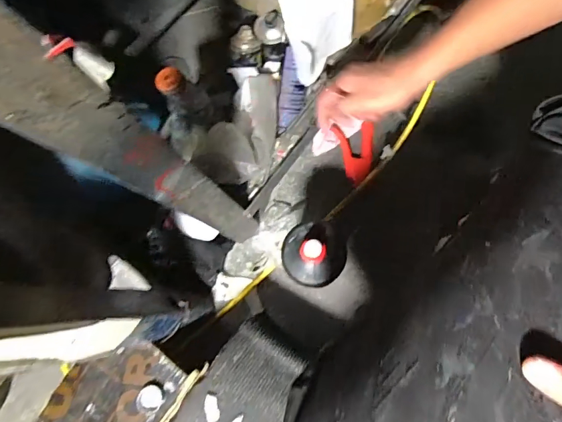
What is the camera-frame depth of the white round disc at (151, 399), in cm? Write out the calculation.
Opposite edges: (150, 383), (150, 412)
True span across the line of sight ≈ 3.6 cm
Apparent span = 412 - 383 = 29 px
Focal length ≈ 400 px
Distance from the camera = focal length × true span / apparent span = 400 × 3.6 / 29 = 49.7 cm
